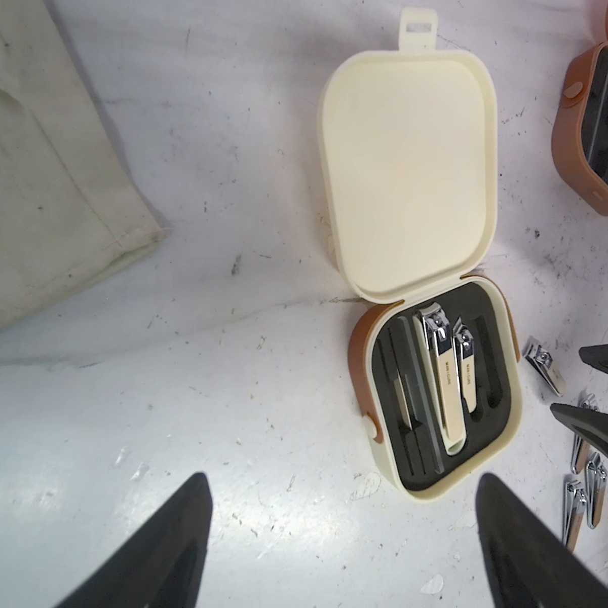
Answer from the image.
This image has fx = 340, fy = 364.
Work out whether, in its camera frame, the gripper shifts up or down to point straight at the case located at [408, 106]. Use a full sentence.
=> In the wrist camera frame, the gripper points at the case located at [408, 106] by going up.
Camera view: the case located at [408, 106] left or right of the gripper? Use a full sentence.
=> With the gripper as reference, the case located at [408, 106] sits to the right.
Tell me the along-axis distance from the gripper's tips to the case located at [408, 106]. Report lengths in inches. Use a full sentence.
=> Moving straight along its axis, the tool tip reaches the level of the case located at [408, 106] after 5.1 inches.
